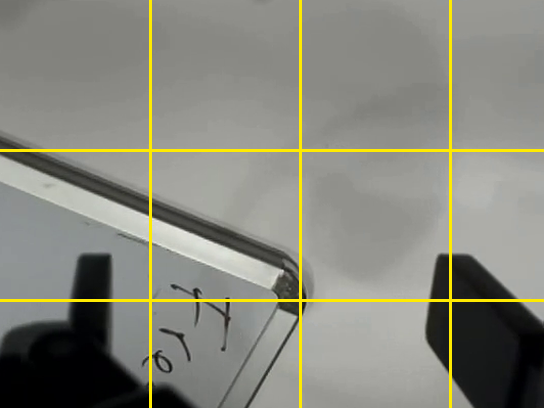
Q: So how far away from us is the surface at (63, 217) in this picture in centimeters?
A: Approx. 33cm.
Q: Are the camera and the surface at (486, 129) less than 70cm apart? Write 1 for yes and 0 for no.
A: 1
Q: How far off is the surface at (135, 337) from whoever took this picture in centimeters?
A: Approx. 35cm.
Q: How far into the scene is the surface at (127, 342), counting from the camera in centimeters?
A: Approx. 35cm.
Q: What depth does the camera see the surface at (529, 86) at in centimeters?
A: Approx. 34cm.
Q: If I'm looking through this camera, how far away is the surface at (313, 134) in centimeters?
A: Approx. 33cm.
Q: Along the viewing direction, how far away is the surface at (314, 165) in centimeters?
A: Approx. 34cm.
